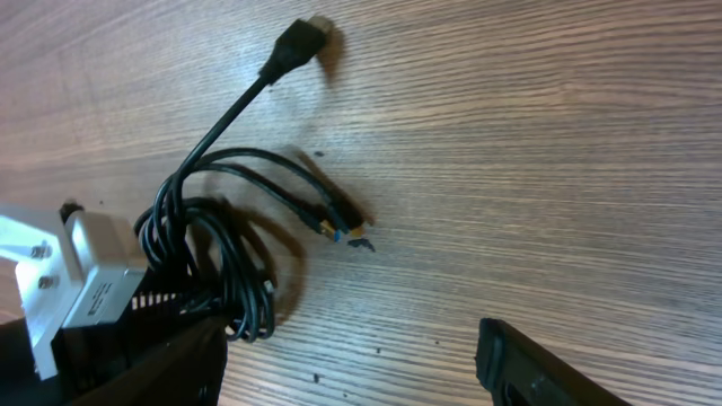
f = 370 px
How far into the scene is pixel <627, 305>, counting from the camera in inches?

It's about 6.9 inches away.

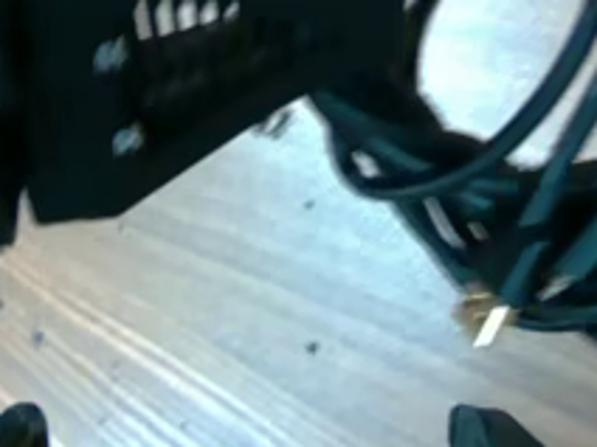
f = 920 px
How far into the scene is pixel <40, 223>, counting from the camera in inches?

It's about 7.3 inches away.

